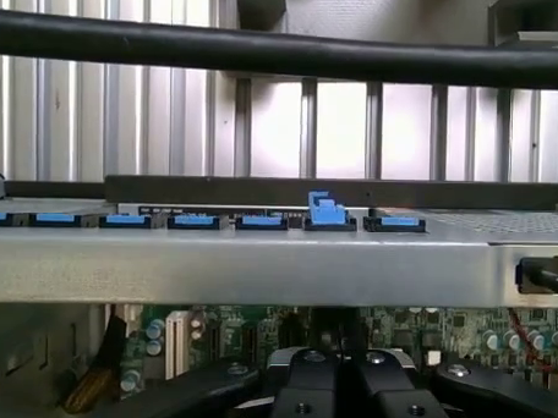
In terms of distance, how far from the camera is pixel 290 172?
0.289 meters

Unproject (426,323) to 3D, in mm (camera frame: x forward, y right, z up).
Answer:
(273, 84, -65)

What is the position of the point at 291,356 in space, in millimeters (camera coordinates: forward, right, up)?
(123, 3, -37)

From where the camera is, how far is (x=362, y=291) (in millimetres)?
119

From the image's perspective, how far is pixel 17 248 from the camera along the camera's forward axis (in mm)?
120

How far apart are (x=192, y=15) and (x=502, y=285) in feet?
0.773

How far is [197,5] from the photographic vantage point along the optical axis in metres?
0.281

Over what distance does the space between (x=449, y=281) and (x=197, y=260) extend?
2.47 inches

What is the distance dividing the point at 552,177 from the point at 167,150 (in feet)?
0.770

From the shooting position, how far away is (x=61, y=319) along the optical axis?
0.748 ft

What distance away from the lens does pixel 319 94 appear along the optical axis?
28.7 centimetres

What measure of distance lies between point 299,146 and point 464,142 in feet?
0.330

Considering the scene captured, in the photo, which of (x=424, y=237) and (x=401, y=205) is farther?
(x=401, y=205)

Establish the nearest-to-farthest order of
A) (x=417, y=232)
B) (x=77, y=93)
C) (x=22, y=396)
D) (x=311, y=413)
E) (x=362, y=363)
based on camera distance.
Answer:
(x=311, y=413)
(x=362, y=363)
(x=417, y=232)
(x=22, y=396)
(x=77, y=93)

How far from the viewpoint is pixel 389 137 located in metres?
0.288

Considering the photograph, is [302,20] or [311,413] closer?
[311,413]

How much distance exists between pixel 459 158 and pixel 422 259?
0.622 feet

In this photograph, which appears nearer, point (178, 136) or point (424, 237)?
point (424, 237)

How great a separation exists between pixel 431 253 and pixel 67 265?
0.090 meters

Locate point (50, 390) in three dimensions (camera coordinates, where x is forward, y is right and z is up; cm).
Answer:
(21.8, -10.1, -8.1)

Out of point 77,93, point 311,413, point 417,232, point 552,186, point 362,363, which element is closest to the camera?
point 311,413

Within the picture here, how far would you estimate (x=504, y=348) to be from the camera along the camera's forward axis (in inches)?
10.70

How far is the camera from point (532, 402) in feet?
0.303
